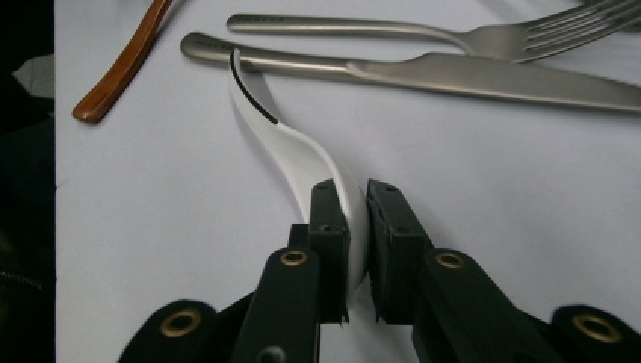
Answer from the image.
What distance separates the spot at (89, 31) from the camera? Measure in centimeters. No need to be exact. Just the number. 23
From this vantage point, how far off is the spot at (275, 260)? Measure in centimeters. No need to be exact. Just the number. 7
What's the distance to the spot at (517, 40) from the camera position? Measure in centimeters. No need to be exact. Just the number. 14
